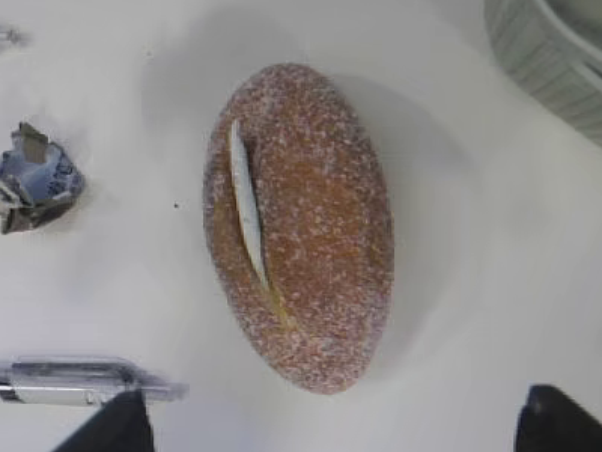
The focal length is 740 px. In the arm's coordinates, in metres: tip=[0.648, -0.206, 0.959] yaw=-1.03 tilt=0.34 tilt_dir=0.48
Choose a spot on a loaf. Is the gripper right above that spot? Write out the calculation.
Loaf: pixel (315, 321)
Where the gripper would land: (316, 300)
Error right in the picture: about 0.000 m
Error up in the picture: about -0.008 m
Picture right, in the arm's axes = (cos(yaw), sin(yaw)) = (cos(-1.03), sin(-1.03)) = (0.515, -0.857)
Picture up, in the arm's axes = (-sin(yaw), cos(yaw)) = (0.857, 0.515)
Move = error right * picture right + error up * picture up = 0.000 * (0.515, -0.857) + (-0.008) * (0.857, 0.515) = (-0.007, -0.004) m
Goal = tip + move = (0.648, -0.206) + (-0.007, -0.004) = (0.641, -0.210) m
Length of the move = sqrt((-0.007)^2 + (-0.004)^2) = 0.008 m
Lined up (within 0.02 m)? 0.008 < 0.02, so yes
